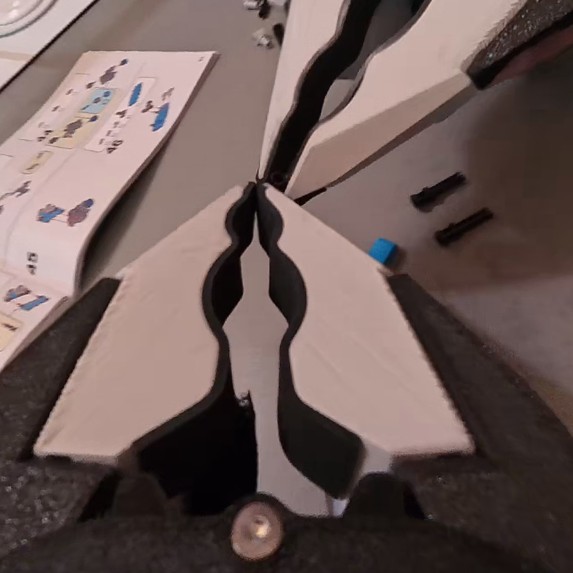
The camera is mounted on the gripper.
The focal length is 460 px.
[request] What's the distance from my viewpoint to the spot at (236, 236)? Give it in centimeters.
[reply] Around 11 centimeters.
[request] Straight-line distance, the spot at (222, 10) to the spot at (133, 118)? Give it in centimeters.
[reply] Around 11 centimeters.
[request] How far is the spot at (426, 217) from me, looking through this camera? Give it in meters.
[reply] Around 0.20 meters.
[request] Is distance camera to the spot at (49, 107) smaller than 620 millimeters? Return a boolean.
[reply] True
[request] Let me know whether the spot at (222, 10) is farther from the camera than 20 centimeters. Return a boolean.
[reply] True
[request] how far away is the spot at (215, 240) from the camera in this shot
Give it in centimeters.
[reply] Around 10 centimeters.
